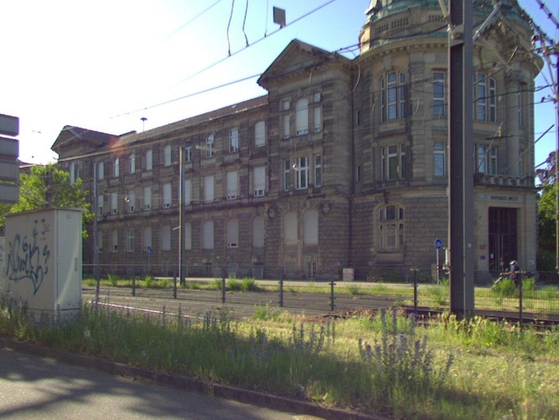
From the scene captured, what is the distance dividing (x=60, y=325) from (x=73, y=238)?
4.82 ft

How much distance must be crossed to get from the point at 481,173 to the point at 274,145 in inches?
684

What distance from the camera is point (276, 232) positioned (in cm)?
4585

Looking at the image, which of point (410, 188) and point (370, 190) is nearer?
point (410, 188)

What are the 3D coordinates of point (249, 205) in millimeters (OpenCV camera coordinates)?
(-2796, -422, 49391)

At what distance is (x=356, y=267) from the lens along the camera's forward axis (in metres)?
42.1

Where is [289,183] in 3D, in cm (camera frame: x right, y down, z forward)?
(84, -218, 4566)

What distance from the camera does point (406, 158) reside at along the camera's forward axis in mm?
46596

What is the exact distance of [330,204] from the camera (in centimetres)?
4211

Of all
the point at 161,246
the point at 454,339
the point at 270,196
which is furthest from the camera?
the point at 161,246

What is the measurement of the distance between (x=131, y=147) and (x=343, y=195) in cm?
3136

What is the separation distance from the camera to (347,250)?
42.6 m

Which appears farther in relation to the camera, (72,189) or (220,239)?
(72,189)

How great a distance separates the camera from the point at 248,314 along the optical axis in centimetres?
1380

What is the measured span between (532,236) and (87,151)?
2110 inches

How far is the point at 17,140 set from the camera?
45.6 ft

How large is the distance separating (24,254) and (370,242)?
33.8 metres

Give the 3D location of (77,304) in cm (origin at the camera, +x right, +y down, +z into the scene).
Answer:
(-346, 157, 892)

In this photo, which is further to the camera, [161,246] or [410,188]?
[161,246]

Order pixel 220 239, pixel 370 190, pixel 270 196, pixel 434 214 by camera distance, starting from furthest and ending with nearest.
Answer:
pixel 220 239, pixel 270 196, pixel 370 190, pixel 434 214

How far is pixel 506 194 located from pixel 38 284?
120 feet

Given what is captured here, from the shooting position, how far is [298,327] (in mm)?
10609

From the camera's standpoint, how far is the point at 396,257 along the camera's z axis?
130ft
